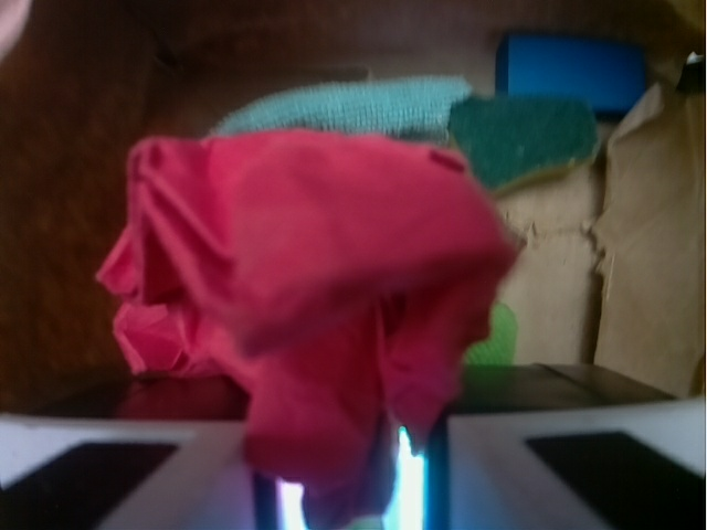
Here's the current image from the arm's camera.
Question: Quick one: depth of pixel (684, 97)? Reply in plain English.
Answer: From the lens, pixel (684, 97) is about 157 millimeters away.

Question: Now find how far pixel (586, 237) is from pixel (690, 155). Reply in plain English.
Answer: In the real scene, pixel (690, 155) and pixel (586, 237) are separated by 67 millimeters, point to point.

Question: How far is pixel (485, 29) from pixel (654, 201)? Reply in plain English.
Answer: A string stretched from pixel (485, 29) to pixel (654, 201) would measure 111 millimeters.

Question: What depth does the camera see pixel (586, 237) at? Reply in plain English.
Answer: The camera sees pixel (586, 237) at a depth of 164 millimeters.

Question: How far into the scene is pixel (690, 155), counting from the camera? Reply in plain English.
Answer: The camera is separated from pixel (690, 155) by 155 millimeters.

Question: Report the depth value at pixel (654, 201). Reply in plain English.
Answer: In this image, the depth of pixel (654, 201) is roughly 156 millimeters.

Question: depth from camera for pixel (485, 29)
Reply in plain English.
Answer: Pixel (485, 29) sits 158 millimeters from the camera.

